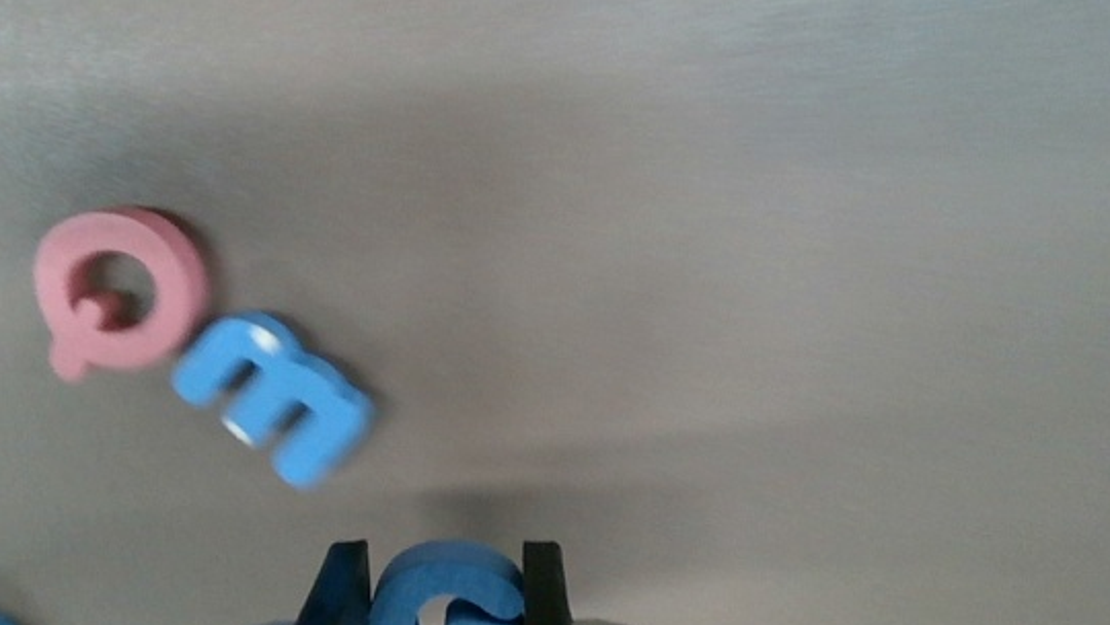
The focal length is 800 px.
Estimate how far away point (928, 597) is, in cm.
18.1
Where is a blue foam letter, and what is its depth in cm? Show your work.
Position in the image: (292, 383)
Edges: (201, 337), (347, 451)
Size in pixels = √((347 − 201)² + (451 − 337)²) = 185 px
Real size ≈ 3.8 cm
Depth = focal length × real size ÷ size in pixels = 800 × 3.8 ÷ 185 = 16.4 cm
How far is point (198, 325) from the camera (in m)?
0.169
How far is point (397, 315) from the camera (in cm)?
16.7
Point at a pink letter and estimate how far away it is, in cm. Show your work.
Position in the image: (91, 334)
Edges: (39, 305), (206, 272)
Size in pixels = √((206 − 39)² + (305 − 272)²) = 170 px
Real size ≈ 3.4 cm
Depth = focal length × real size ÷ size in pixels = 800 × 3.4 ÷ 170 = 16.0 cm
